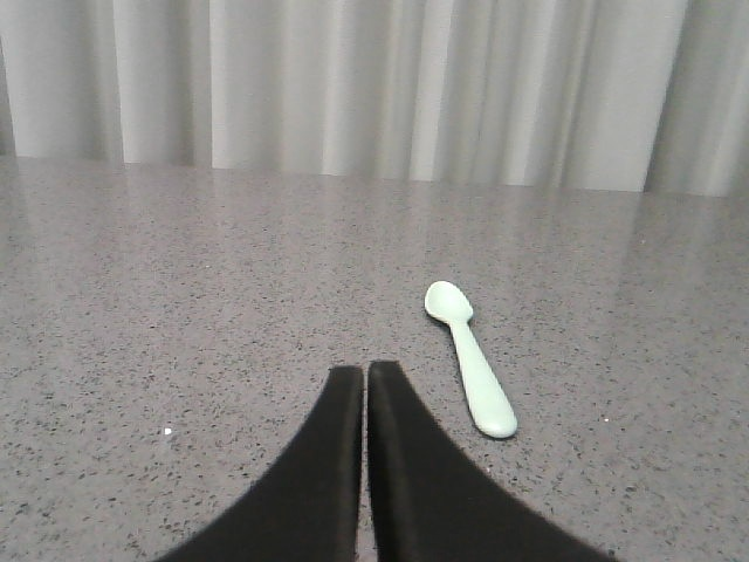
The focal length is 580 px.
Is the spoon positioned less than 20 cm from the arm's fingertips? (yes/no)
No
